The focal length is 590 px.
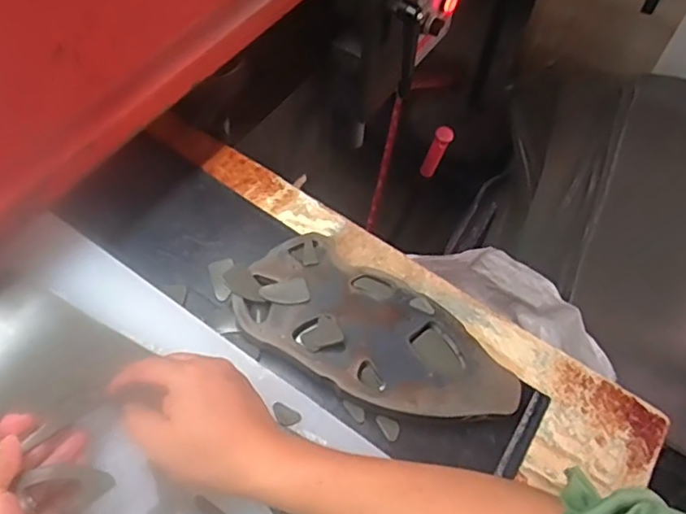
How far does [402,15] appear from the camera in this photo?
668 mm

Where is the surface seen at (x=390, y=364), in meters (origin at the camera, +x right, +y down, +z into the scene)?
(0.039, 0.088, 0.483)

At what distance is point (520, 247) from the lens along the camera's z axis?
4.352 ft

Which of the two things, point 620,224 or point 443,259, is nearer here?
point 443,259

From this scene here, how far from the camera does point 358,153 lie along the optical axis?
1.731m

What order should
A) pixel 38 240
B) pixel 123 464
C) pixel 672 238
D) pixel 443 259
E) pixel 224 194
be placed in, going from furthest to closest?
pixel 672 238 → pixel 443 259 → pixel 224 194 → pixel 38 240 → pixel 123 464

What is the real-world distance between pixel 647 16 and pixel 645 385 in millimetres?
1236

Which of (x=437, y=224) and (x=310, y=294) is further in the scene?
(x=437, y=224)

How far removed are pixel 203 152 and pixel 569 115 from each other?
49.72 inches

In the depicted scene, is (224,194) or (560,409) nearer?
(560,409)

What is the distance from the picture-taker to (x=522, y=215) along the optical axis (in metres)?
1.379

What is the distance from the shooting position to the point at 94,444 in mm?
407

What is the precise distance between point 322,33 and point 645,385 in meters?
1.115

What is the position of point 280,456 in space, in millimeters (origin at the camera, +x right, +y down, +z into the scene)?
(-37, 119, 352)

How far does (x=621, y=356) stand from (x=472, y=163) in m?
0.610

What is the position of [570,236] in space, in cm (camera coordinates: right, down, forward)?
(50.4, -4.6, 130.1)

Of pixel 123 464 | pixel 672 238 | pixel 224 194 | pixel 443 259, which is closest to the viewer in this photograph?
pixel 123 464

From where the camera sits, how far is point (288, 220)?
583 mm

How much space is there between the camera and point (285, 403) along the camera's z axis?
0.444 metres

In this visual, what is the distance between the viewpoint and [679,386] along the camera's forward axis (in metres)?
1.337

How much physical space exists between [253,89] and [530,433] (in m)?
0.494

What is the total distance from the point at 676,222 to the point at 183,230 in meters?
1.366

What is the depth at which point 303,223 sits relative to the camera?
58.3 centimetres
